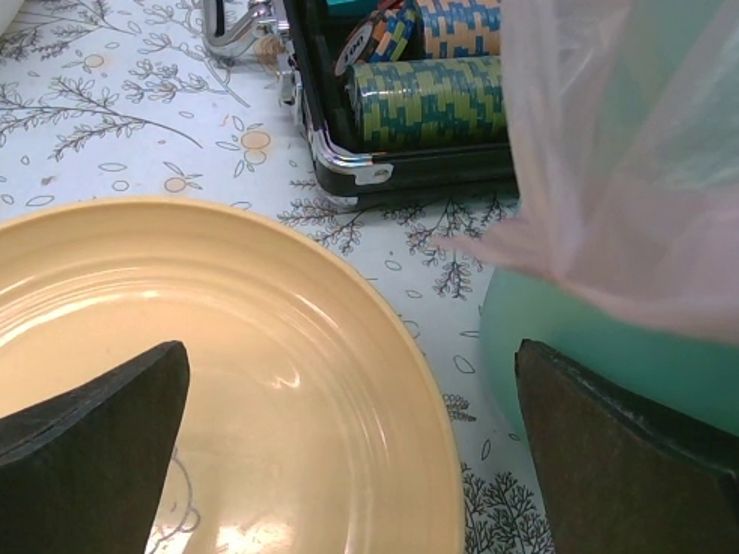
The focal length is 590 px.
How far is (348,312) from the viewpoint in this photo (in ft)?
0.663

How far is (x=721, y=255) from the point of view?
79mm

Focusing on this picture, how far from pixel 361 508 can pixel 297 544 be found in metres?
0.022

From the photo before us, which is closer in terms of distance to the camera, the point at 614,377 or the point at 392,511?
the point at 614,377

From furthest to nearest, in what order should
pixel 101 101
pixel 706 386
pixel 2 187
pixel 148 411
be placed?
pixel 101 101
pixel 2 187
pixel 148 411
pixel 706 386

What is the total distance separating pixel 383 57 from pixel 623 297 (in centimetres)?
18.5

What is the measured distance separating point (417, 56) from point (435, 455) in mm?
167

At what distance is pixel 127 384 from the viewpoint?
0.363 ft

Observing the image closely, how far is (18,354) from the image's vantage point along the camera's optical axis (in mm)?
195

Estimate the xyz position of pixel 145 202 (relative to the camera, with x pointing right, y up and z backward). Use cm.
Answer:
(-7.9, 2.6, -20.7)

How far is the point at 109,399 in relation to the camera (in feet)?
0.335

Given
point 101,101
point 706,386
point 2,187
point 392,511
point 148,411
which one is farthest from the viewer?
point 101,101

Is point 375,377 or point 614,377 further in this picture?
point 375,377

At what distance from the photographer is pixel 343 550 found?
17.8 centimetres

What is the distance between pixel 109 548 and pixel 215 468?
0.085 meters

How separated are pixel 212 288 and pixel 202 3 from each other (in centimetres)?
17.6

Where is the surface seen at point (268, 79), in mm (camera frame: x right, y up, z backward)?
(-49, 97, -288)

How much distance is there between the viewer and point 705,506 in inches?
2.76

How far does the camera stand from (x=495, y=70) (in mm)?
240

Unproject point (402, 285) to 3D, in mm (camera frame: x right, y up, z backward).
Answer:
(13, -3, -234)

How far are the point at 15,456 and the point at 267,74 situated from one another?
0.246 m

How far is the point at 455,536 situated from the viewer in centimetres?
16.3

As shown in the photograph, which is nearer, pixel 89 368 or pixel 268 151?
pixel 89 368
